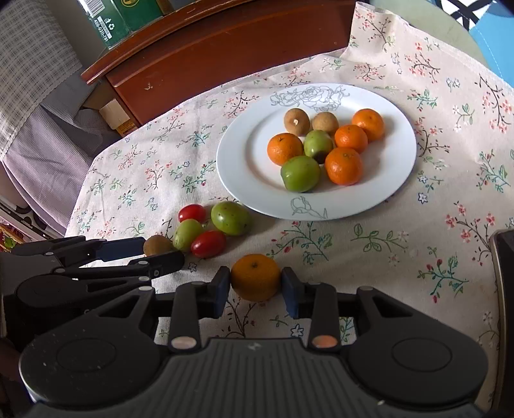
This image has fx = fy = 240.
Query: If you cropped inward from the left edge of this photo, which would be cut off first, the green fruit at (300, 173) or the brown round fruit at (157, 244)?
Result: the brown round fruit
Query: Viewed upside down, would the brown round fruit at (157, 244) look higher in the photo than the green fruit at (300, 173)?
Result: yes
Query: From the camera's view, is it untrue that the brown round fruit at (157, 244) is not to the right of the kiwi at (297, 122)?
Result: no
